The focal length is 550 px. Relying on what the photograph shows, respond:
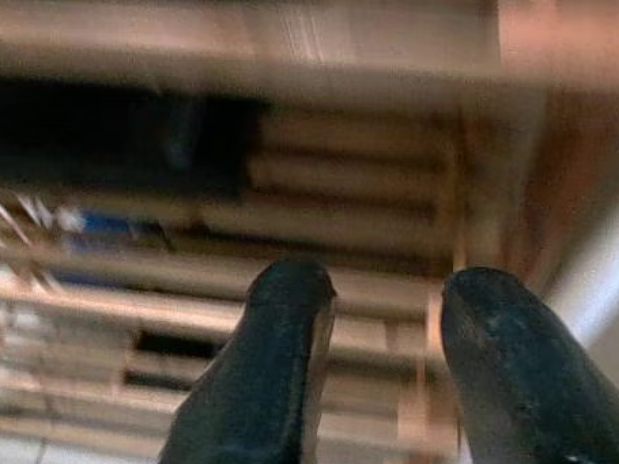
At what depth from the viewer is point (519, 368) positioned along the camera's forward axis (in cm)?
6.5

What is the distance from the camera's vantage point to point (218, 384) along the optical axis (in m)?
0.07

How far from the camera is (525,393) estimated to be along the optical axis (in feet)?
0.20

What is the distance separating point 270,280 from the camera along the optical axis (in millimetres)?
88

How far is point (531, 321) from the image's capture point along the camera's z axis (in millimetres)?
73

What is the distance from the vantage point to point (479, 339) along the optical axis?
0.07 m

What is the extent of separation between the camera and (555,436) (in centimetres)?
5.8

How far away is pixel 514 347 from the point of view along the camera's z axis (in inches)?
2.69

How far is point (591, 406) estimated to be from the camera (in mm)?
60
